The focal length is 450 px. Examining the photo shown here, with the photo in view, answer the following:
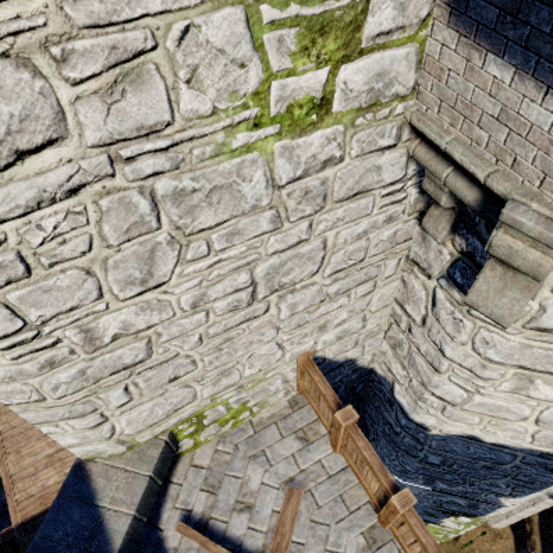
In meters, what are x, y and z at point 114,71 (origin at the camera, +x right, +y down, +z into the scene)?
(-0.84, -1.07, 2.55)

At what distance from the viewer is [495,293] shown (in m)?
3.85

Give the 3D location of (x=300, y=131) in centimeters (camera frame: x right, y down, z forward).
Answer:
(19, -106, 342)

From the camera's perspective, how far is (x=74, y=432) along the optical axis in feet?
15.8

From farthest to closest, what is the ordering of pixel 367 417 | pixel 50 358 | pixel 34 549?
pixel 367 417 → pixel 34 549 → pixel 50 358

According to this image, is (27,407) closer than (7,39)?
No

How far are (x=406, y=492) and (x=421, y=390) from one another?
210cm

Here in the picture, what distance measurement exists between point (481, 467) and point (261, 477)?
4.39m

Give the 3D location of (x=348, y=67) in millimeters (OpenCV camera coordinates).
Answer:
(527, -1451, 3233)

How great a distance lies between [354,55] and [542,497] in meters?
12.4

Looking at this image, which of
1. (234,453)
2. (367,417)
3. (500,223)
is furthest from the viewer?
(367,417)

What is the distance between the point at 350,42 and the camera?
3.10m

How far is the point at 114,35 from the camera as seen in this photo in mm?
2437

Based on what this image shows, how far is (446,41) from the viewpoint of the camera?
128 inches

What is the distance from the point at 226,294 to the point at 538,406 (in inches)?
176

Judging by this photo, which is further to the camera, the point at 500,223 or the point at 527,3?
the point at 500,223

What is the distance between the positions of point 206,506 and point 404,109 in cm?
549

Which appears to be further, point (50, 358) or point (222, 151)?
point (50, 358)

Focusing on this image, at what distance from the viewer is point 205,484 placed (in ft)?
20.4

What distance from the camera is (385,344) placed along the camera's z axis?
7207 mm

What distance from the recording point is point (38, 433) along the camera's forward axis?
429 inches

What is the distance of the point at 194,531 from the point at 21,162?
198 inches

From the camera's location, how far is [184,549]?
5.70 meters
